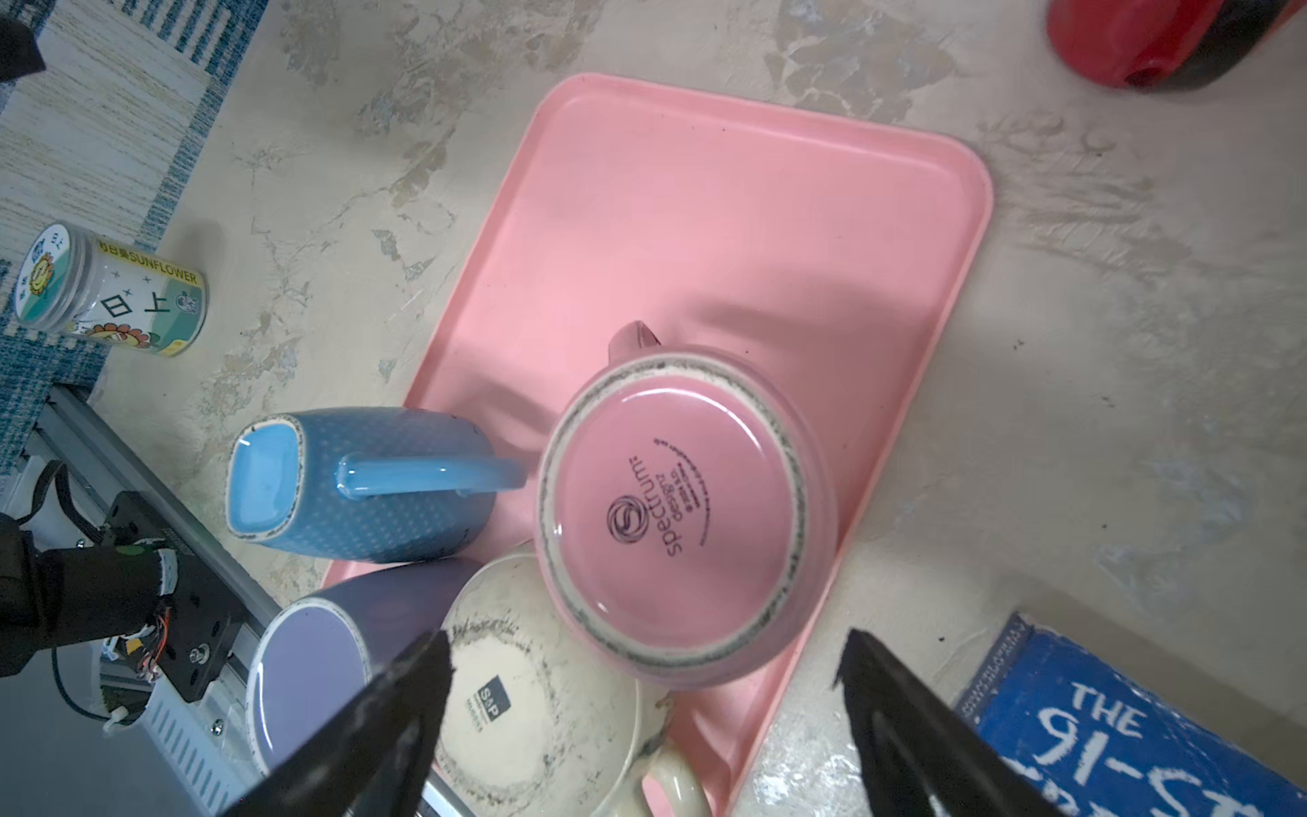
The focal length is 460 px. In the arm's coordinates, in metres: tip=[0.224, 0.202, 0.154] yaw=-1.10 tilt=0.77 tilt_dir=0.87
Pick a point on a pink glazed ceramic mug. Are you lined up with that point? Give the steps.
Pink glazed ceramic mug: at (687, 523)
Where the gripper would land if it went straight down: (671, 640)
Offset right in the image ≈ 0.005 m
Offset up in the image ≈ 0.027 m
Image right, in the arm's axes = (cos(yaw), sin(yaw)) = (cos(-1.10), sin(-1.10)) = (0.454, -0.891)
Image up, in the arm's axes = (-sin(yaw), cos(yaw)) = (0.891, 0.454)
Move = offset right · image right + offset up · image up = 0.005 · (0.454, -0.891) + 0.027 · (0.891, 0.454) = (0.026, 0.008) m
Goal = tip + move = (0.224, 0.202) + (0.026, 0.008) = (0.250, 0.210) m
Distance to move = √(0.026² + 0.008²) = 0.027 m
Lined up (within 0.02 m)? 0.027 ≥ 0.02, so no
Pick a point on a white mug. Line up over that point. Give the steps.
White mug: at (551, 744)
Where the gripper would land if it went straight down: (671, 640)
Offset right in the image ≈ -0.049 m
Offset up in the image ≈ -0.038 m
Image right, in the arm's axes = (cos(yaw), sin(yaw)) = (cos(-1.10), sin(-1.10)) = (0.454, -0.891)
Image up, in the arm's axes = (-sin(yaw), cos(yaw)) = (0.891, 0.454)
Move = offset right · image right + offset up · image up = -0.049 · (0.454, -0.891) + (-0.038) · (0.891, 0.454) = (-0.056, 0.026) m
Goal = tip + move = (0.224, 0.202) + (-0.056, 0.026) = (0.168, 0.228) m
Distance to move = √((-0.056)² + 0.026²) = 0.062 m
Lined up before moving (within 0.02 m)? 0.062 ≥ 0.02, so no
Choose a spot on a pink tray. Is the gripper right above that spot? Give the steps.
Pink tray: at (783, 233)
Where the gripper would land if it went straight down: (671, 640)
Offset right in the image ≈ 0.031 m
Offset up in the image ≈ 0.165 m
Image right, in the arm's axes = (cos(yaw), sin(yaw)) = (cos(-1.10), sin(-1.10)) = (0.454, -0.891)
Image up, in the arm's axes = (-sin(yaw), cos(yaw)) = (0.891, 0.454)
Move = offset right · image right + offset up · image up = 0.031 · (0.454, -0.891) + 0.165 · (0.891, 0.454) = (0.161, 0.047) m
Goal = tip + move = (0.224, 0.202) + (0.161, 0.047) = (0.385, 0.249) m
Distance to move = √(0.161² + 0.047²) = 0.168 m
Lined up (within 0.02 m)? 0.168 ≥ 0.02, so no
